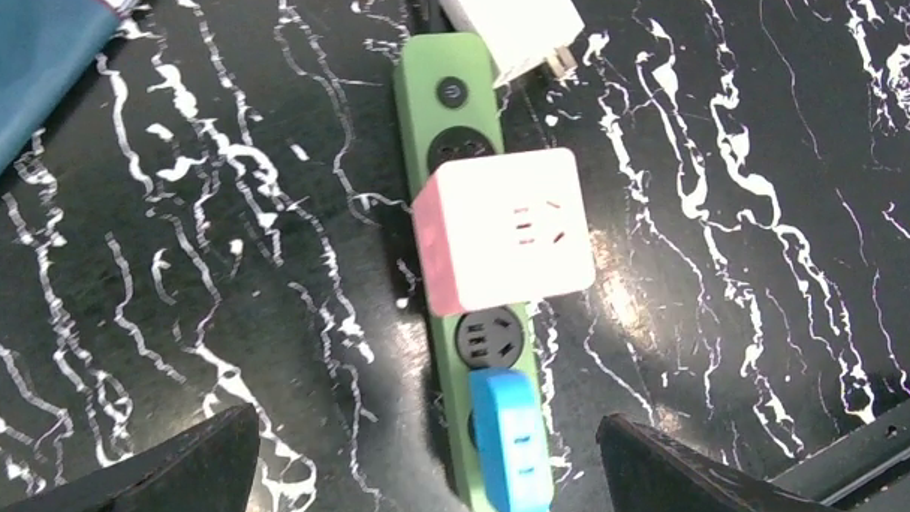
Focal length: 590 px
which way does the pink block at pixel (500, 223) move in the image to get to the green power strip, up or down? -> up
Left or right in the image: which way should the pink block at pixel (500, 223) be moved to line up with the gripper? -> left
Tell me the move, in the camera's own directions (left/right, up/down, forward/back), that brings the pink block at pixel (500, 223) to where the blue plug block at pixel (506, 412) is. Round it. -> 0 cm right; 8 cm down; 0 cm forward
